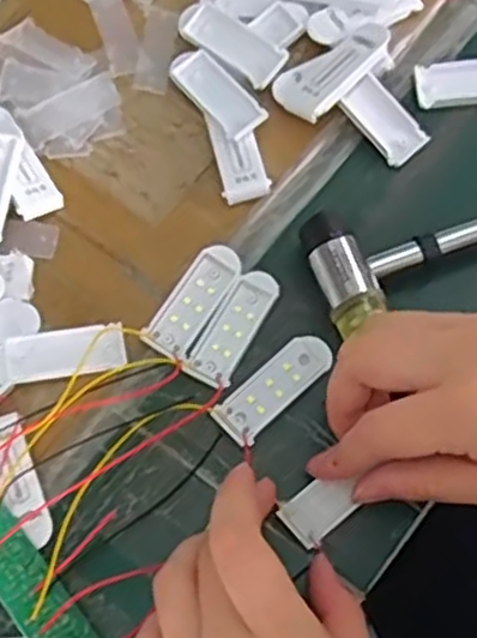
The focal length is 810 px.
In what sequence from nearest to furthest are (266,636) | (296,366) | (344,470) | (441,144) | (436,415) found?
(266,636)
(436,415)
(344,470)
(296,366)
(441,144)

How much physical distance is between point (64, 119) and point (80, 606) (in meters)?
0.23

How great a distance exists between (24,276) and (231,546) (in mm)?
173

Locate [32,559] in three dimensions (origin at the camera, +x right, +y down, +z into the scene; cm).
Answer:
(-8.3, 9.7, 31.5)

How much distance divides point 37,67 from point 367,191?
0.551 ft

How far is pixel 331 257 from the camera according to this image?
353 millimetres

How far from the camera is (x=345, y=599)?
29.8 centimetres

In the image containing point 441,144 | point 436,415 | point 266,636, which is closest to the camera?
point 266,636

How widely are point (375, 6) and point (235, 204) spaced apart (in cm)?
12.0

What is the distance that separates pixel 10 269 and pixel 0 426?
0.241 ft

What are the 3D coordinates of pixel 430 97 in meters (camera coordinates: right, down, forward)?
(0.092, -0.104, 0.405)

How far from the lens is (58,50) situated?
16.18 inches

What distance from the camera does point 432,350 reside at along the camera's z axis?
0.28 meters

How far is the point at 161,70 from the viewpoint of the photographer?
0.41 meters

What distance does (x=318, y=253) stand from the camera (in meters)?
0.36

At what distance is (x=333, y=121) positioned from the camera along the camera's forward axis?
406 mm

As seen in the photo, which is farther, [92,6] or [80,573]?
[92,6]

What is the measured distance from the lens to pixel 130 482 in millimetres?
338

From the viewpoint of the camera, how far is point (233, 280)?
0.37 metres

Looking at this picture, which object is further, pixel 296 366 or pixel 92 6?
pixel 92 6

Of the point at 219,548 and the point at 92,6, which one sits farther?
the point at 92,6

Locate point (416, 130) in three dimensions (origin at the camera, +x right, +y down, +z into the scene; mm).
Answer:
(83, -87, 395)

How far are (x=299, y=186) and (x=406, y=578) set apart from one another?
239 mm
